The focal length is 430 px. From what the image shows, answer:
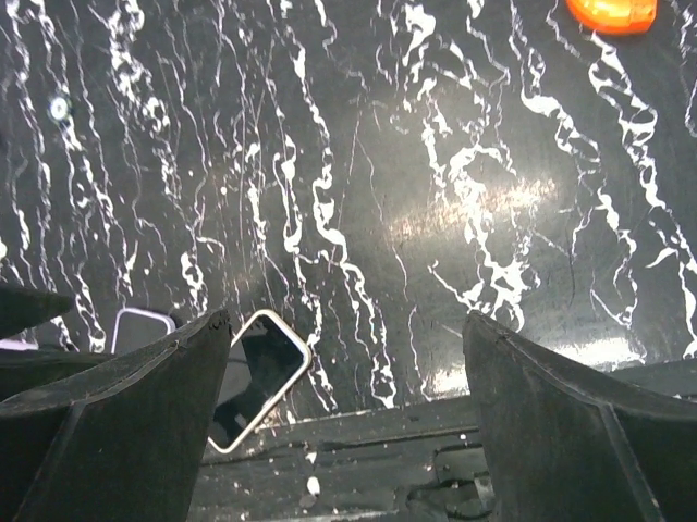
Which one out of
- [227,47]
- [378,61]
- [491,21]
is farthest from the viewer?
[227,47]

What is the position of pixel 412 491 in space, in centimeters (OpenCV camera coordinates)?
(5.9, 21.1, 39.6)

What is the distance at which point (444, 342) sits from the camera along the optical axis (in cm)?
39.0

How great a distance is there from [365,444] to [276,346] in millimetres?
129

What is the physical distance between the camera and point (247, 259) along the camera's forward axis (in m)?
0.454

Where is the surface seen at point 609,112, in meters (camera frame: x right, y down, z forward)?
(0.217, -0.128, 0.352)

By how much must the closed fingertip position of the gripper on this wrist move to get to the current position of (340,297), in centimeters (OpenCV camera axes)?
(-0.7, 1.2, 27.2)

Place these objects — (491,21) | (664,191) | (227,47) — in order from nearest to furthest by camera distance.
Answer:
(664,191)
(491,21)
(227,47)

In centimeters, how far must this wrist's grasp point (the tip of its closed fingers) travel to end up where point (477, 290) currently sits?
26.0

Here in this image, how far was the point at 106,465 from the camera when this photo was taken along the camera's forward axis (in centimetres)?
7.5

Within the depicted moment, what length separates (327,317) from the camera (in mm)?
425

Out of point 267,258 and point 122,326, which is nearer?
point 267,258

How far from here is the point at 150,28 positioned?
50.3 centimetres

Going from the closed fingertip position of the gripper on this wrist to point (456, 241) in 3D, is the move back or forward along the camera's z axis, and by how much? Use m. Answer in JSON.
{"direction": "forward", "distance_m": 0.239}

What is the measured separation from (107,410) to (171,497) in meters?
0.041

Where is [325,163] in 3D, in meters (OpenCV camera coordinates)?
(-0.024, -0.102, 0.430)

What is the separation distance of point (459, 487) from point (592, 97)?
35.9 centimetres

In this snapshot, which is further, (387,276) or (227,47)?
(227,47)

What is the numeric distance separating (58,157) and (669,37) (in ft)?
2.186

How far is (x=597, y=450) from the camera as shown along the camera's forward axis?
0.069 meters

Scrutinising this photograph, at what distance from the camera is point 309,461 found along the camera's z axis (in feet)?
1.415

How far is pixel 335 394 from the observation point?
1.381ft

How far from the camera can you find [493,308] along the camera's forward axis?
0.377 meters

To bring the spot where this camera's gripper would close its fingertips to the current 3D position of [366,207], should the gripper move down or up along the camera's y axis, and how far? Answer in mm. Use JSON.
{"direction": "up", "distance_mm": 76}

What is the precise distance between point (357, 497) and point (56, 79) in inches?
24.56

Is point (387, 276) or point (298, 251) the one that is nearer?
point (387, 276)

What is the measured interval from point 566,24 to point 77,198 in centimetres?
56.9
